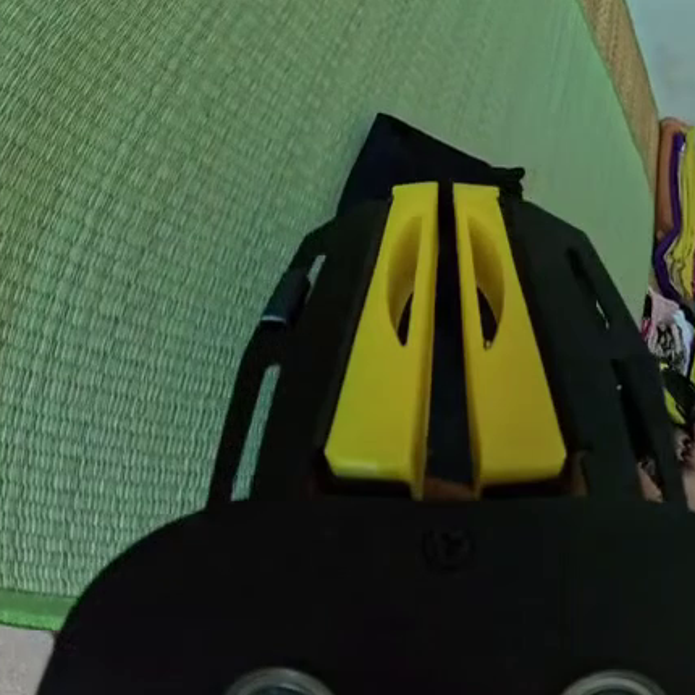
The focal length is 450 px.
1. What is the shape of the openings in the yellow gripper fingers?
Elongated, rounded ovals
2. Point [616, 249] is how far from the spot at [412, 155], in millimetres? Digits only.
881
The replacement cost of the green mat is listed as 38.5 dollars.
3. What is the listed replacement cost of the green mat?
The listed replacement cost of the green mat is 38.5 dollars.
4. How much further from the camera does point [548, 118] appear to be than the spot at [412, 155], in millimetres? Digits only.
247
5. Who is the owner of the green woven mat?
The owner of the mat cannot be determined from the photo.
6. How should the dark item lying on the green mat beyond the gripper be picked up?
The gripper should close gently on a raised part of the item and lift it slowly, without scraping the surface beneath it.
7. Depth of the green mat at [152, 94] from the viewer, in millimetres? Digits only.
252
